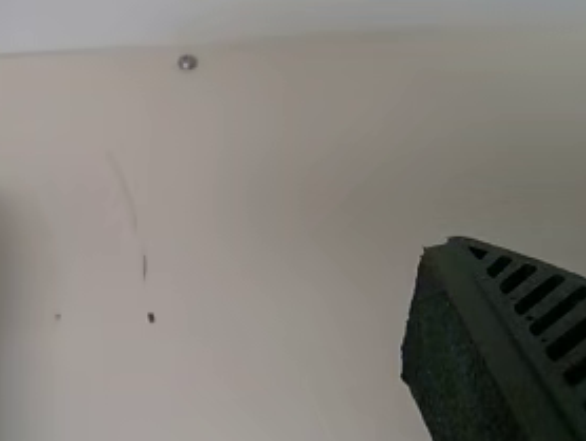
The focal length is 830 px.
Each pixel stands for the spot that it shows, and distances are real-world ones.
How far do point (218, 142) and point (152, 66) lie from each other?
8.5 cm

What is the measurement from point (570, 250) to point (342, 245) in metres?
0.149

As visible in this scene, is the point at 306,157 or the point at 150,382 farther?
the point at 306,157

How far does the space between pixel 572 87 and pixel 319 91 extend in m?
0.189

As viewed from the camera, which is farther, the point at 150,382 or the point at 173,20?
the point at 173,20

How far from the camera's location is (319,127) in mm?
598

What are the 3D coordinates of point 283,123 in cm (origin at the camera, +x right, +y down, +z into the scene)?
(-0.8, -7.0, 59.6)

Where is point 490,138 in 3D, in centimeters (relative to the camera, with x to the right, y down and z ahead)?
(13.8, -5.9, 61.0)

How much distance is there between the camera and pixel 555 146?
2.008 feet

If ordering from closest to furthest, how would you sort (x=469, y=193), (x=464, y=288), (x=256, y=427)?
(x=464, y=288) < (x=256, y=427) < (x=469, y=193)

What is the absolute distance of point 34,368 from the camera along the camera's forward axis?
0.482 meters

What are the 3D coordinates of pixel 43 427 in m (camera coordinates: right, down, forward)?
(-0.145, 0.120, 0.465)

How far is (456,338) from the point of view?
0.338ft

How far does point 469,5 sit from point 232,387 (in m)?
0.345

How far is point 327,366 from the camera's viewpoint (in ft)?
1.664

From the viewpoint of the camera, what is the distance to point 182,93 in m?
0.600

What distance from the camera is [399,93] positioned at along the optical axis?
622 millimetres

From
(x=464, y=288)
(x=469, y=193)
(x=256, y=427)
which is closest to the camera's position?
(x=464, y=288)

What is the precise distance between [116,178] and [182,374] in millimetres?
147

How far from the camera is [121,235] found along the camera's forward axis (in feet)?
1.755

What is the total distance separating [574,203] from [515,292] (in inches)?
20.14

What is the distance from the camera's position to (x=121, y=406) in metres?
0.477

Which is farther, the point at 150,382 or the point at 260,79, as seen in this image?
the point at 260,79
